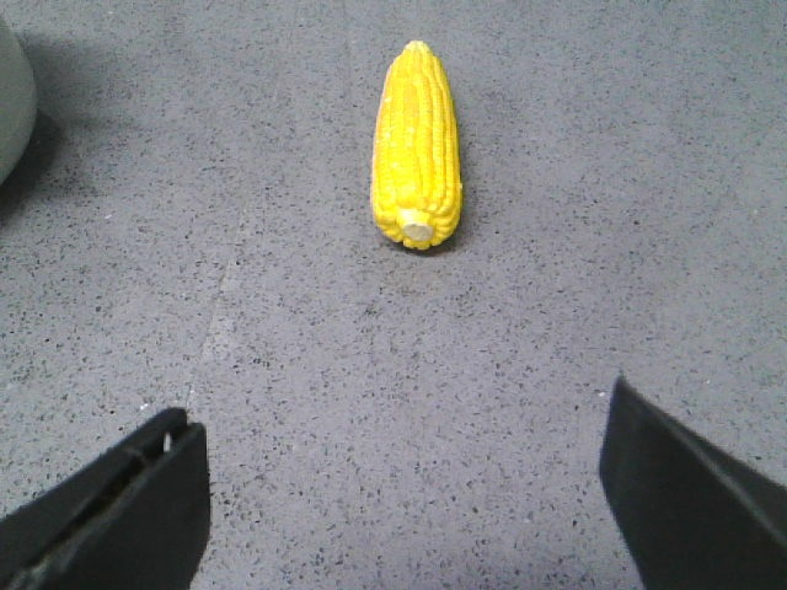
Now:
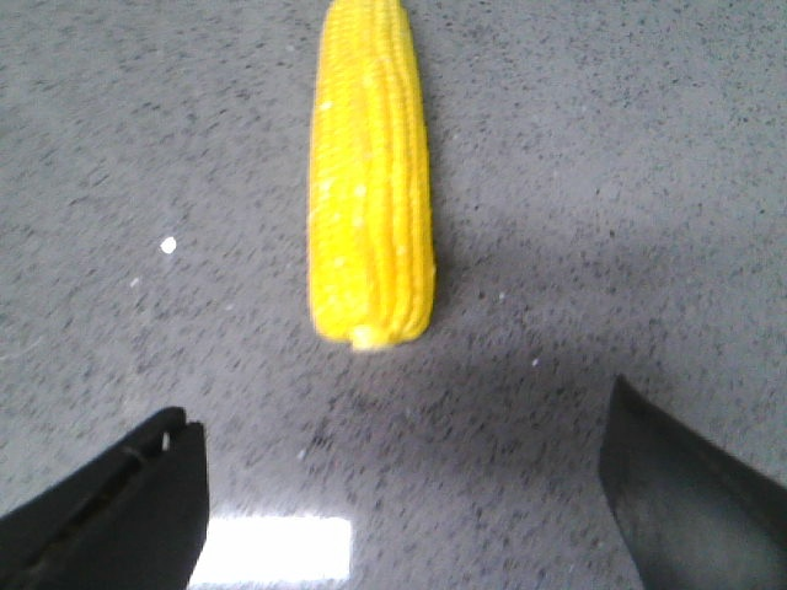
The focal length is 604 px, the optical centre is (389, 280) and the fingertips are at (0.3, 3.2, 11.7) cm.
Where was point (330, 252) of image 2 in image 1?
[388, 164]
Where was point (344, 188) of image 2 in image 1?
[400, 131]
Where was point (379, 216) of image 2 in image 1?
[423, 143]
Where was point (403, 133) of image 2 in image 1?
[440, 109]
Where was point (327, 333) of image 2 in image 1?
[384, 212]
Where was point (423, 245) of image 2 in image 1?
[453, 167]
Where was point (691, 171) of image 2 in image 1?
[652, 169]
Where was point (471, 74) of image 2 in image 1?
[487, 114]
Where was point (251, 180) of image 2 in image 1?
[330, 162]
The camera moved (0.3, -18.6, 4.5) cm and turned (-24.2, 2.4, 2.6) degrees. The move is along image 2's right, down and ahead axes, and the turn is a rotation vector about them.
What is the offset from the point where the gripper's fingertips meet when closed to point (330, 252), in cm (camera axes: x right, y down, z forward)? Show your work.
In image 1: (388, 164)
Lens distortion: small
With the camera's turn undone = (388, 164) rotated by (24.2, -2.4, -2.6) degrees = (347, -143)
Shift in y = -143 - 252 = -395 px
Pixels from centre = -143 - 280 = -423 px
Depth = (focal length · move down - pixels from centre · move ahead) / shift = (604 · (-18.6) - (-423) · 4.5) / (-395) = (-11234.4 - (-1903.5)) / (-395) = -9330.9 / (-395) = 23.6 cm
Right of the camera = (x - centre x) · depth / focal length = (330 - 389) · 23.6 / 604 = -2.3 cm
Down from the camera = (y - centre y) · depth / focal length = (252 - 280) · 23.6 / 604 = -1.1 cm
From the fingertips = (right, down, depth) - fingertips = (-2.3, -1.1, 23.6) - (0.3, 3.2, 11.7) = (-2.6, -4.3, 11.9) cm
Would closing now pinch that exact spot? no
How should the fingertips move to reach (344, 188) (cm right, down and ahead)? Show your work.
In image 1: (400, 131)
Lens distortion: small
With the camera's turn undone = (400, 131) rotated by (24.2, -2.4, -2.6) degrees = (359, -193)
Shift in y = -193 - 188 = -381 px
Pixels from centre = -193 - 280 = -473 px
Depth = (focal length · move down - pixels from centre · move ahead) / shift = (604 · (-18.6) - (-473) · 4.5) / (-381) = (-11234.4 - (-2128.5)) / (-381) = -9105.9 / (-381) = 23.9 cm
Right of the camera = (x - centre x) · depth / focal length = (344 - 389) · 23.9 / 604 = -1.8 cm
Down from the camera = (y - centre y) · depth / focal length = (188 - 280) · 23.9 / 604 = -3.6 cm
From the fingertips = (right, down, depth) - fingertips = (-1.8, -3.6, 23.9) - (0.3, 3.2, 11.7) = (-2.1, -6.8, 12.2) cm
Would closing now pinch that exact spot? no
